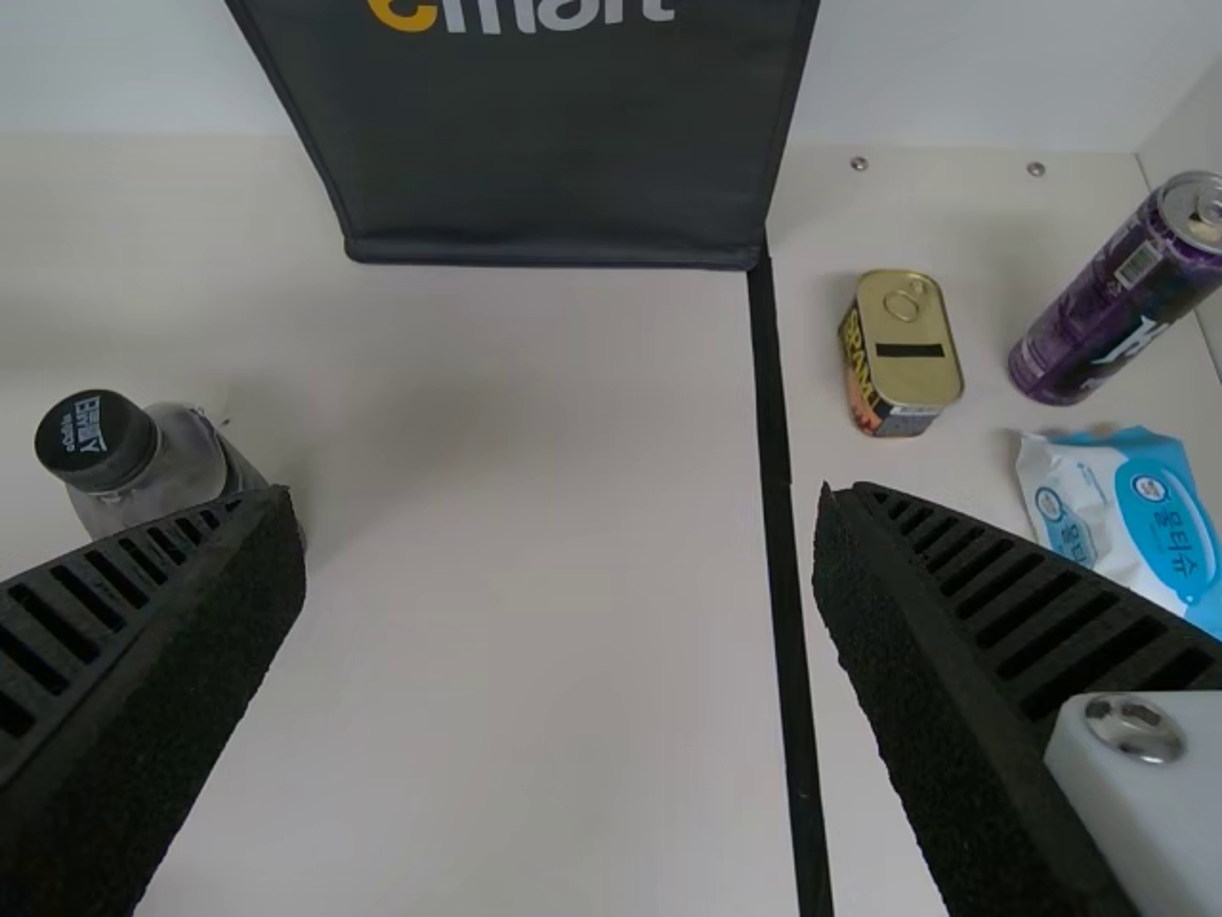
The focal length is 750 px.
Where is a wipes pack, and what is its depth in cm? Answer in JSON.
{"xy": [1114, 505], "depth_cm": 41.2}
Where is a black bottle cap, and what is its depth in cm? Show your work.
Location: (96, 440)
Edges: (54, 409), (138, 472)
Span in pixels = √((138 − 54)² + (472 − 409)²) = 105 px
Physical span ≈ 4.1 cm
Depth = focal length × physical span ÷ span in pixels = 750 × 4.1 ÷ 105 = 29.3 cm
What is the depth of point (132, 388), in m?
0.494
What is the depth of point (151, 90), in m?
0.555
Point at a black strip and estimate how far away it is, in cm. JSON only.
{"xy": [766, 344], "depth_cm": 51.6}
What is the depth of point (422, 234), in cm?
52.5
